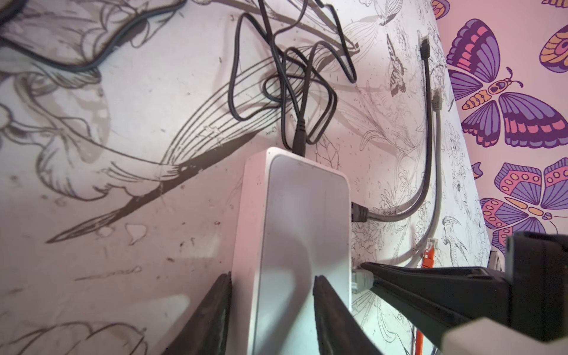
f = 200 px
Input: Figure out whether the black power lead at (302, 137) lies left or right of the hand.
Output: right
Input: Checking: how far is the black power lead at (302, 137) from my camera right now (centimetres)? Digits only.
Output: 13.6
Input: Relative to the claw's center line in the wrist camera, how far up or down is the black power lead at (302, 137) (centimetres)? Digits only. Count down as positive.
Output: -4.7
